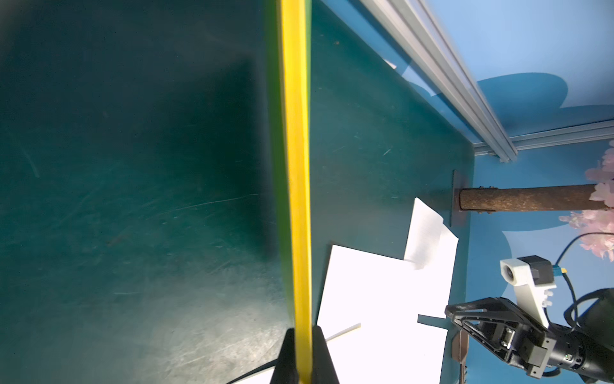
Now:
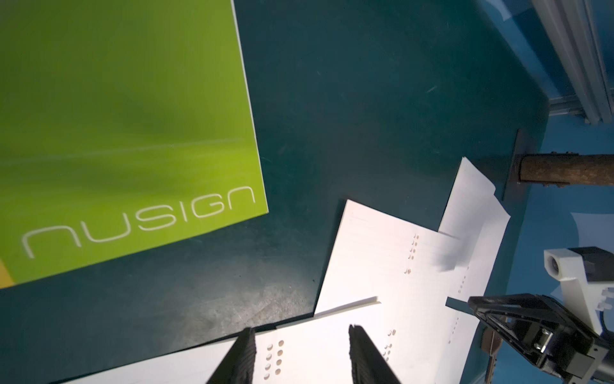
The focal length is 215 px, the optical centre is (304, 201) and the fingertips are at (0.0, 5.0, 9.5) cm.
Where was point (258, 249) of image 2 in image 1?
[268, 294]
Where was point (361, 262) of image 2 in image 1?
[347, 294]
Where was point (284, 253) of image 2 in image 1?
[286, 295]
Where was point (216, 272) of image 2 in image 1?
[236, 318]
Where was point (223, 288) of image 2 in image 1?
[242, 331]
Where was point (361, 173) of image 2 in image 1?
[341, 222]
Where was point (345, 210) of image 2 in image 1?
[331, 253]
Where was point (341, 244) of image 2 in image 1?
[330, 281]
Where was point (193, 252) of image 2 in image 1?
[219, 303]
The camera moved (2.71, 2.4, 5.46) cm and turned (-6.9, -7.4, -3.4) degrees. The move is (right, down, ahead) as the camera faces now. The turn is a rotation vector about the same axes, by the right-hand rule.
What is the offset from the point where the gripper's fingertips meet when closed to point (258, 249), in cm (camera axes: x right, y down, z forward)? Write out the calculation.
Same point in image 1: (268, 294)
Lens distortion: small
With the camera's turn undone = (268, 294) rotated by (6.9, 7.4, 3.4) degrees = (293, 262)
Parallax in x = 293 - 258 = 35 px
Pixels from centre = 293 - 304 = -11 px
Depth = (focal length · move right - pixels from centre · move ahead) / parallax = (215 · 2.71 - (-11) · 5.46) / 35 = (582.65 - (-60.06)) / 35 = 642.71 / 35 = 18.4 cm
Right of the camera ≈ -3.9 cm
Down from the camera ≈ 3.8 cm
From the fingertips = (right, down, depth) - fingertips = (-3.9, 3.8, 18.4) - (0.0, 5.0, 9.5) = (-3.9, -1.2, 8.9) cm
If I closed now, would that point be between the fingertips? no
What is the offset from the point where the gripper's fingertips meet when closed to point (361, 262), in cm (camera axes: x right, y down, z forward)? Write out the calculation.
Same point in image 1: (347, 294)
Lens distortion: small
With the camera's turn undone = (347, 294) rotated by (6.9, 7.4, 3.4) degrees = (369, 270)
Parallax in x = 369 - 361 = 8 px, too small to triangulate
Depth ≈ 25.2 cm
Right of the camera ≈ 6.8 cm
Down from the camera ≈ 6.7 cm
From the fingertips = (right, down, depth) - fingertips = (6.8, 6.7, 25.2) - (0.0, 5.0, 9.5) = (6.8, 1.7, 15.7) cm
If I closed now, would that point be between the fingertips? no
